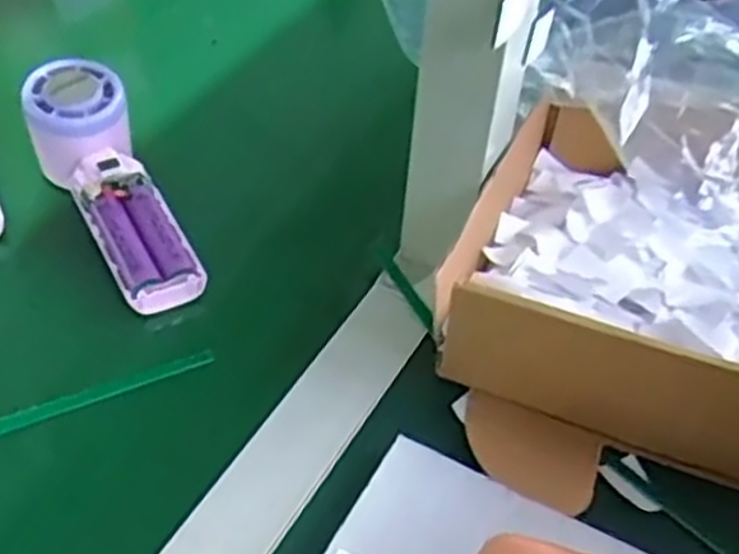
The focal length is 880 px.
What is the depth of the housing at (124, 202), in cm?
49.4
